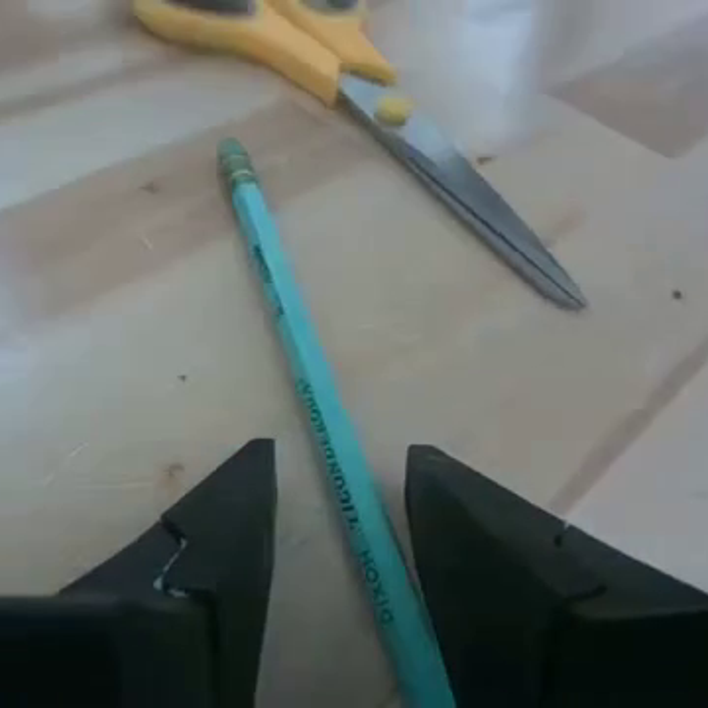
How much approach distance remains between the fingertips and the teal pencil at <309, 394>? 0.6 cm
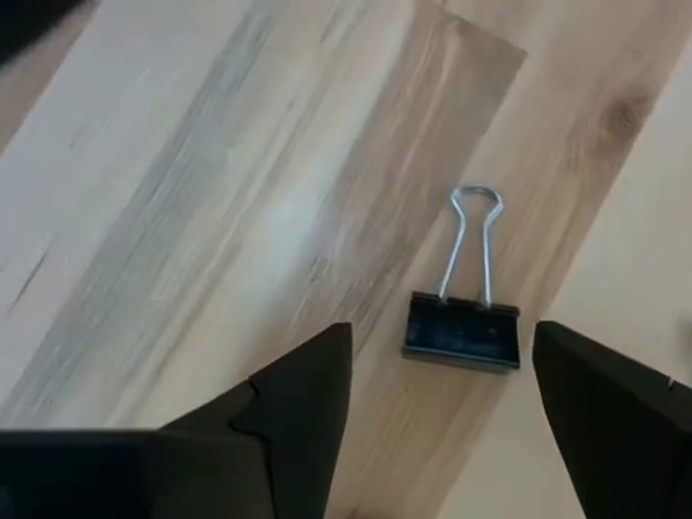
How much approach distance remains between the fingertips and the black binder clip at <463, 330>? 2.9 cm
